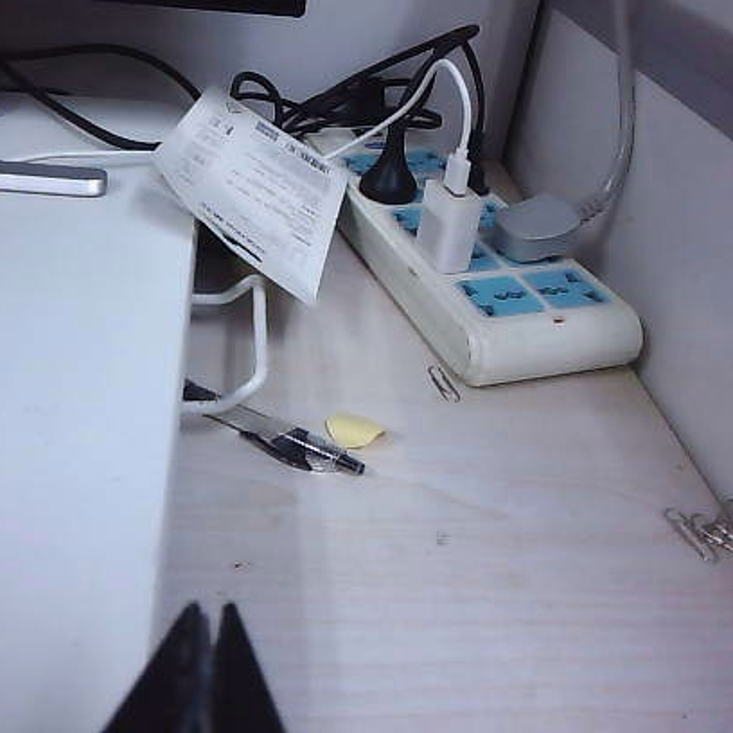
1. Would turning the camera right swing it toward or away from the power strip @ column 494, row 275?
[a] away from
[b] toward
b
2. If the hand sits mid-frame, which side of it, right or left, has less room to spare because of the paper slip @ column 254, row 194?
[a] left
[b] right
a
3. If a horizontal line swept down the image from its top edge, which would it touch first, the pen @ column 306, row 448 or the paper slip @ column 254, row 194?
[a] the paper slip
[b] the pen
a
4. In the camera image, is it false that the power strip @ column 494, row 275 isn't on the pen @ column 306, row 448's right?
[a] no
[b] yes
b
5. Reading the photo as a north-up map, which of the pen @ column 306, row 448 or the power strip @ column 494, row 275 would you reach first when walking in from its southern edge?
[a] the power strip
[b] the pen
b
